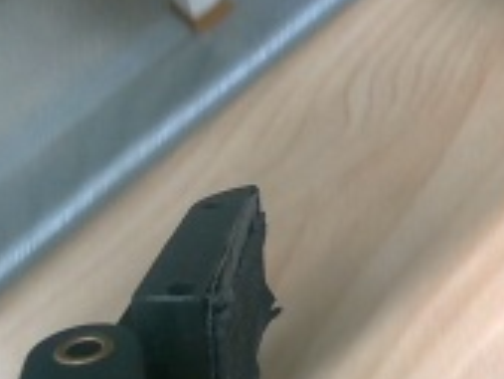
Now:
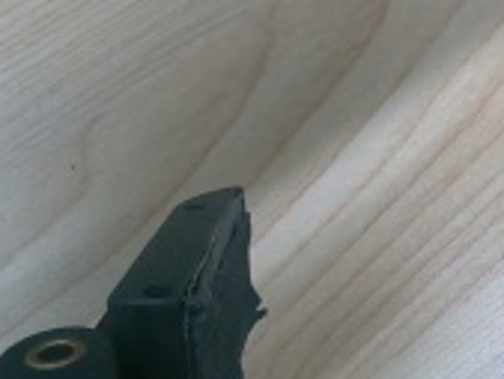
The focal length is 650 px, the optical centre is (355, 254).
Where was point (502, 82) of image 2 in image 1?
out of view
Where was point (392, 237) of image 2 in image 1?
out of view
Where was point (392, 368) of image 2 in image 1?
out of view
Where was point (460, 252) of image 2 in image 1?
out of view
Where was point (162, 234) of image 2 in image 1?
on the gripper
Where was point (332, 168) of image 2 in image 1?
out of view
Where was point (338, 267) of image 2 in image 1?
out of view
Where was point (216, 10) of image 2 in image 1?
hidden
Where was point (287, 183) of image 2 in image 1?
out of view
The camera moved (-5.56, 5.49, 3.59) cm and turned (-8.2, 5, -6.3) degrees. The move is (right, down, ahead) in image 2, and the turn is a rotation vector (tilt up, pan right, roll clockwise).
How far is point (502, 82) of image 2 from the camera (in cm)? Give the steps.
Same point in image 1: out of view, so can't triangulate
Depth by eye ≈ 15.8 cm
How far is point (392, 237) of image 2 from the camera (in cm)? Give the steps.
Same point in image 1: out of view, so can't triangulate
Depth by eye ≈ 15.2 cm
